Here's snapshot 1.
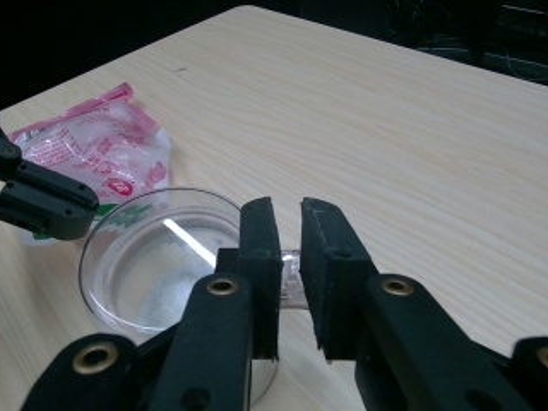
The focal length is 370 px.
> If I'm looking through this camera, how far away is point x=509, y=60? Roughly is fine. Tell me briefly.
Somewhere near 1666 mm.
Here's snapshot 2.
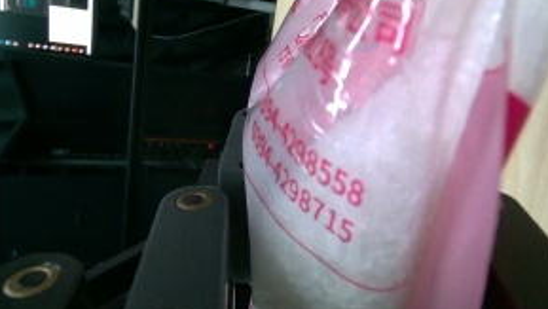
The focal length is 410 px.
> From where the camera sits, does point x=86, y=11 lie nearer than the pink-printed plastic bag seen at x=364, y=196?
No.
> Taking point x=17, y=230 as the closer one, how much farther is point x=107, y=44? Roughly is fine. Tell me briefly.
Close to 275 mm.
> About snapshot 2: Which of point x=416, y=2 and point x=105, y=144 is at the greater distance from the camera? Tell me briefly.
My answer is point x=105, y=144.
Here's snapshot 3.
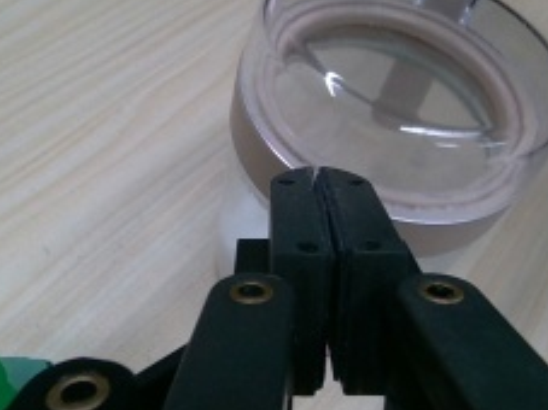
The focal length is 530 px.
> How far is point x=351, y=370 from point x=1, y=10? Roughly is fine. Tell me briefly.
roughly 265 mm
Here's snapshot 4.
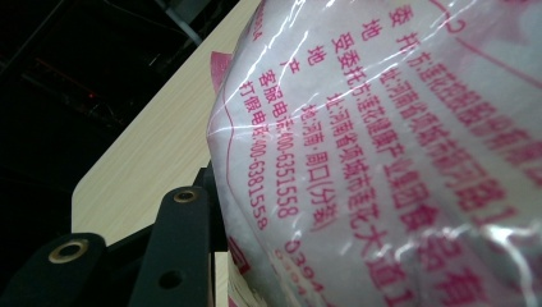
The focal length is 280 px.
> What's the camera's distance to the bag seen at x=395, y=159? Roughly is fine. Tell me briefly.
I'd say 65 mm.
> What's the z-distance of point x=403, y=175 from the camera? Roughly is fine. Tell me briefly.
Close to 61 mm.
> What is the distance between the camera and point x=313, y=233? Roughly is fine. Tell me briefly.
Roughly 62 mm from the viewpoint.
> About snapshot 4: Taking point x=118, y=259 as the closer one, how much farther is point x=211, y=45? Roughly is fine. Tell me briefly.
About 357 mm further away.
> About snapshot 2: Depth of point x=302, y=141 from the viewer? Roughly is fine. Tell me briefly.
Depth: 68 mm.
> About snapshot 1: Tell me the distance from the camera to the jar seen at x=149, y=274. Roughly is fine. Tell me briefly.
About 183 mm from the camera.
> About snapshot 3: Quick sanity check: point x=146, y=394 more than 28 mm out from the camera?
Yes.
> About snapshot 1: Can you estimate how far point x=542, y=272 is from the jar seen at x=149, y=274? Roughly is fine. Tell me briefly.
That's roughly 253 mm.
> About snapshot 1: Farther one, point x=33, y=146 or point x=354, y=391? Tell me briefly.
The more distant is point x=33, y=146.
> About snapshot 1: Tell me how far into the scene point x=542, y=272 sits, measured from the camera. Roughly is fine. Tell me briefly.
Looks like 257 mm.
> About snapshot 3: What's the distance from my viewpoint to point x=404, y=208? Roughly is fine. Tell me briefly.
Its depth is about 120 mm.
